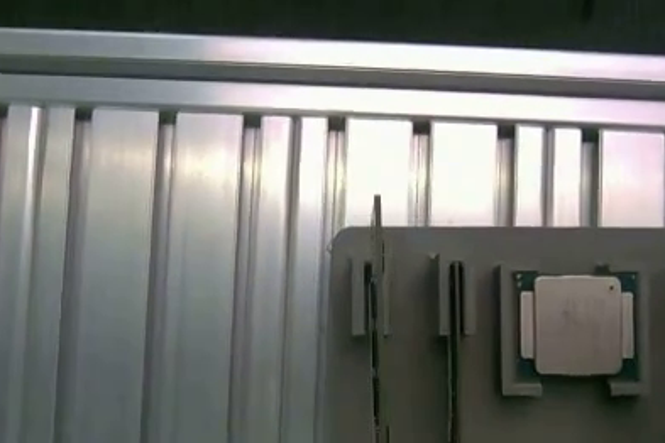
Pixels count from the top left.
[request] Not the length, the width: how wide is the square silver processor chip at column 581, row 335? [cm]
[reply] 4.2
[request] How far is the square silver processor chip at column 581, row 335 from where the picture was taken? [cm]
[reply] 28.5
